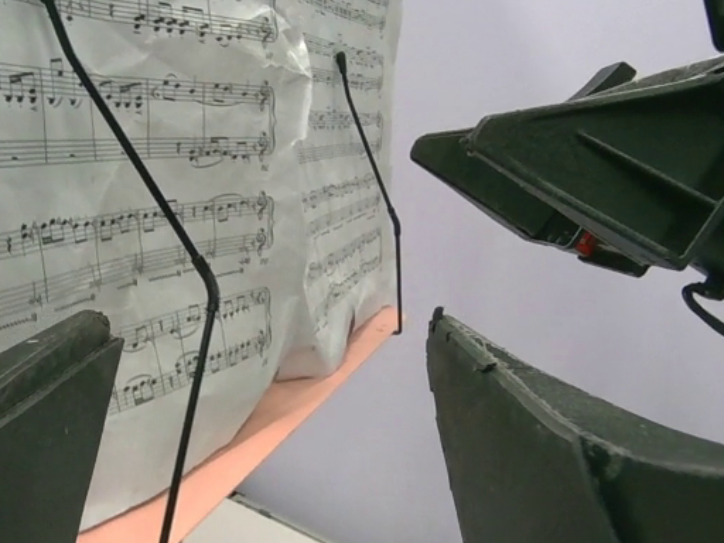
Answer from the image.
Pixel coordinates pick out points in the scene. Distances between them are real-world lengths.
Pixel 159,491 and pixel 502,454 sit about 15.9 centimeters from each other.
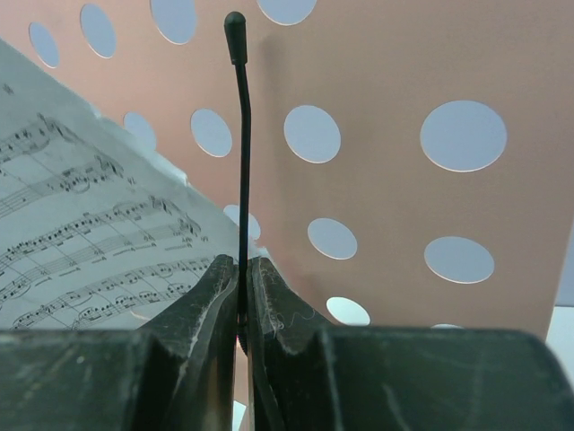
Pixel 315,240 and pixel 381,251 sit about 3.0 centimeters from each other.
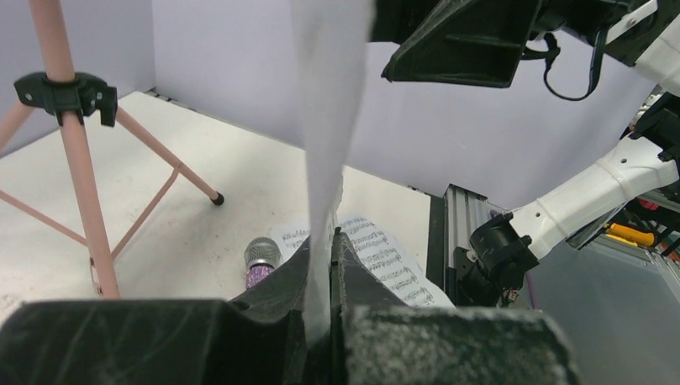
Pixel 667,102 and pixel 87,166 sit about 62.9 centimeters from each other.
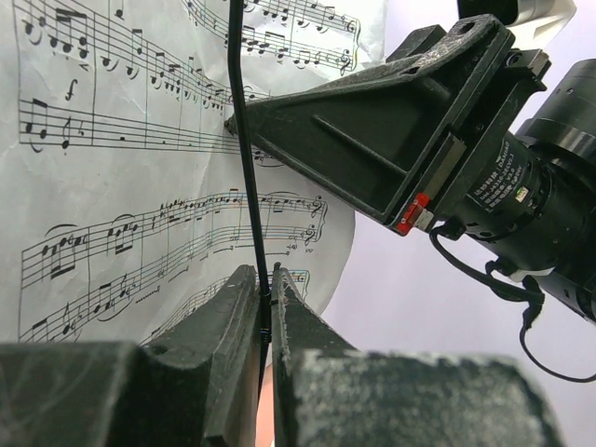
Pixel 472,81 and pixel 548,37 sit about 5.7 centimeters from each other.
